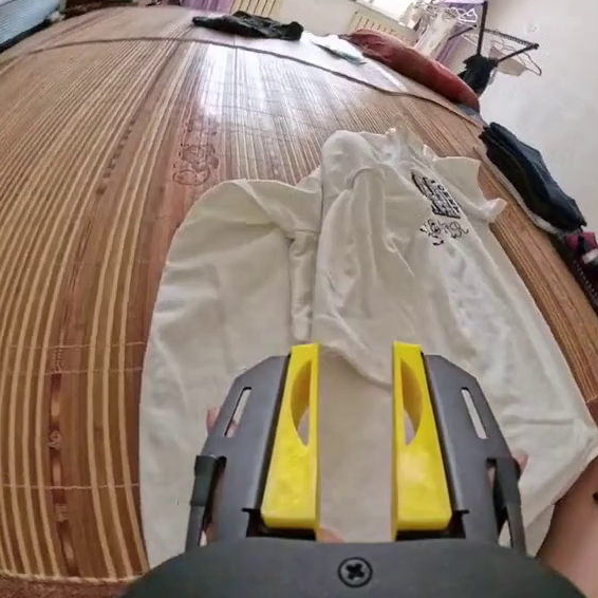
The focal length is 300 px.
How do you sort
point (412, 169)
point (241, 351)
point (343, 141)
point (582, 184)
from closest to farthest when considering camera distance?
point (241, 351), point (343, 141), point (412, 169), point (582, 184)

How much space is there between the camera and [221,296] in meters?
0.28

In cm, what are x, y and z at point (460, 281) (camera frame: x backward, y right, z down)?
(-40.8, 24.0, -3.3)

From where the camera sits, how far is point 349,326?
291 millimetres

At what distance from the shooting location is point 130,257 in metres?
0.28

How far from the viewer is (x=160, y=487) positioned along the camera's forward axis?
17.2 cm

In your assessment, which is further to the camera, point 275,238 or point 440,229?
point 440,229

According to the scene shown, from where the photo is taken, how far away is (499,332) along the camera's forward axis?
37.4 cm

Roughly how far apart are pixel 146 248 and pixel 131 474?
210mm

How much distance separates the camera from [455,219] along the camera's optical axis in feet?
1.68

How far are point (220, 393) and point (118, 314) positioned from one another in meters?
0.12

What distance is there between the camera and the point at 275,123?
0.52 metres

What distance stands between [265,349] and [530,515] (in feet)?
1.24

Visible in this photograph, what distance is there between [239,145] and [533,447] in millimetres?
609

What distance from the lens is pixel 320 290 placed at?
0.29 meters

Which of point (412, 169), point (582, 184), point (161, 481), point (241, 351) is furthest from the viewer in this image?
point (582, 184)

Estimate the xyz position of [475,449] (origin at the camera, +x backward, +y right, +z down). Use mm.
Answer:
(-65, 48, 40)

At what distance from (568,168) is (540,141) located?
462 millimetres

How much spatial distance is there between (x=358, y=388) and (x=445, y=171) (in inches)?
22.95

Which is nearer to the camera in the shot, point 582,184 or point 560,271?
point 560,271

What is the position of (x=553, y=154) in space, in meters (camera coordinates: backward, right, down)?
(-2.200, 2.503, -1.649)

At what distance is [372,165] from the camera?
14.03 inches

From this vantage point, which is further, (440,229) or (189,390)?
(440,229)
